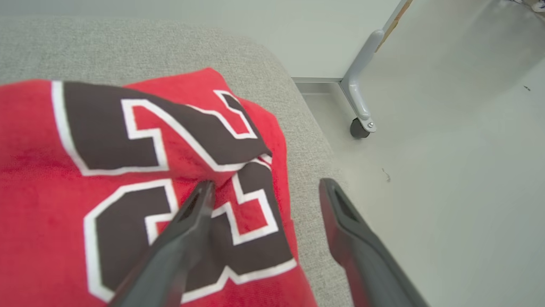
need distance the garment at 23,216 to point 496,273
Answer in centimetres.

Approximately 93.2 cm

Estimate how far from the lens the garment at 23,216 is. Answer in centimetres.

Approximately 8.1 cm

How far away does point 366,57 sit from the point where this was shot (centimetres)?

Approximately 78.6 cm

Work out how far point 5,74 is from the camera's viewpoint. Answer in centimetres.

Approximately 18.2 cm

Out of point 444,209 and point 55,244, which is closer in?

Point 55,244

distance point 366,57 and point 53,270
Answer in centimetres.

Approximately 84.7 cm

What's the camera's distance to point 496,273 (centimetres)?

Approximately 67.0 cm

